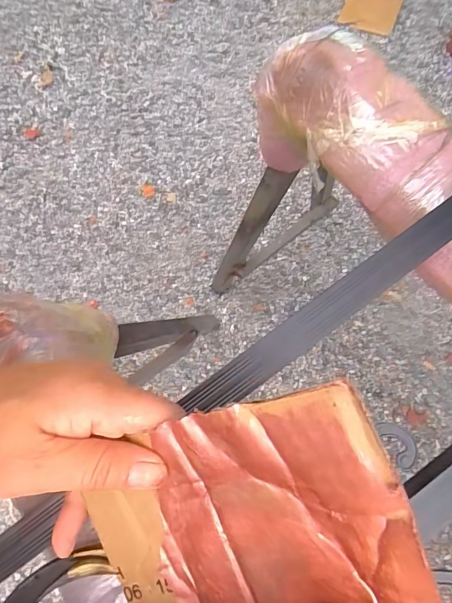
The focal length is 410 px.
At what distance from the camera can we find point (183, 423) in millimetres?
180

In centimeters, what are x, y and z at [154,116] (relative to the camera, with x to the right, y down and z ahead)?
(-18.6, -48.3, 104.0)

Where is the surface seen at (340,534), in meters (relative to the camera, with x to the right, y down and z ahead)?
(0.046, 0.093, 0.164)

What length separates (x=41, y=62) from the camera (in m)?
1.039

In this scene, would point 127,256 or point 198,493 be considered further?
point 127,256

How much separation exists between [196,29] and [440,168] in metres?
1.041

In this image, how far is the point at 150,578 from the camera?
20.8 cm

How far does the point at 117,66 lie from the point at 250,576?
1.182 m

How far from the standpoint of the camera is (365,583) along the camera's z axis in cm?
16.4

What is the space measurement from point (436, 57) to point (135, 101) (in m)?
0.825

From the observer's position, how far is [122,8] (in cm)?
109.1

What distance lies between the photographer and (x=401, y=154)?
329mm

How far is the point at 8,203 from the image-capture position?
0.993 m

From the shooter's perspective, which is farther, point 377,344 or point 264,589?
point 377,344

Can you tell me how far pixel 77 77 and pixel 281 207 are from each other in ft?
2.061

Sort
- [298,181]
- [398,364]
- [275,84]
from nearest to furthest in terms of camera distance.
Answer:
[275,84]
[398,364]
[298,181]

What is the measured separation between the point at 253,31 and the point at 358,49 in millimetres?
938

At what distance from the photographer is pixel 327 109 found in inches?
13.95

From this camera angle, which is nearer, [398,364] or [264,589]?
[264,589]

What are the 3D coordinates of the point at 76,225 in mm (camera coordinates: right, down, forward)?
(-362, -185, 981)

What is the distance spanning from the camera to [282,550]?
180 millimetres

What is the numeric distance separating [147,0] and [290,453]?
4.327ft

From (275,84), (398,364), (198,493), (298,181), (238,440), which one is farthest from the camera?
(298,181)
